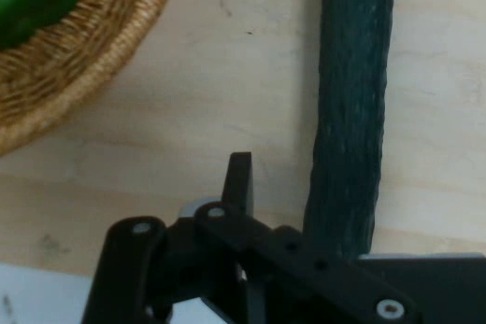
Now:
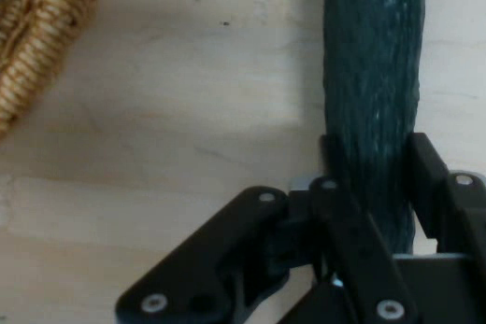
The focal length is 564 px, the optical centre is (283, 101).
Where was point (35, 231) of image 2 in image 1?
[98, 182]
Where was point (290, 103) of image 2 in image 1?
[295, 92]
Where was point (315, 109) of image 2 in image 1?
[314, 98]
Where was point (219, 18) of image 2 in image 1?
[245, 29]
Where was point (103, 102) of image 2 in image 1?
[156, 87]
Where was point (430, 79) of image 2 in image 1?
[400, 79]
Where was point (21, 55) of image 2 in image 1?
[125, 27]
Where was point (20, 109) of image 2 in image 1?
[119, 65]
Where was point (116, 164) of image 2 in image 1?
[163, 133]
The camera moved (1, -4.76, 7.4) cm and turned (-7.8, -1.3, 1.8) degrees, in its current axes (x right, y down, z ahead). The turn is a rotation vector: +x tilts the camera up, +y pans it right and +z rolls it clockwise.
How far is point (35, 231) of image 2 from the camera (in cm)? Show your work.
Match in image 1: (98, 182)
Lens distortion: small
Corrected for the turn = (98, 182) rotated by (7.8, 1.3, -1.8) degrees = (115, 110)
Disparity in y = 110 - 231 = -121 px
Pixels from centre = 110 - 101 = 9 px
Depth = (focal length × move down - pixels from centre × move ahead) / disparity = (564 × (-4.76) - 9 × 7.4) / (-121) = (-2684.64 - 66.6) / (-121) = -2751.24 / (-121) = 22.7 cm
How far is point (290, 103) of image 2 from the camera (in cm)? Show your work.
Match in image 1: (295, 92)
Lens distortion: small
Corrected for the turn = (295, 92) rotated by (7.8, 1.3, -1.8) degrees = (307, 14)
Disparity in y = 14 - 103 = -89 px
Pixels from centre = 14 - 101 = -87 px
Depth = (focal length × move down - pixels from centre × move ahead) / disparity = (564 × (-4.76) - (-87) × 7.4) / (-89) = (-2684.64 - (-643.8)) / (-89) = -2040.84 / (-89) = 22.9 cm
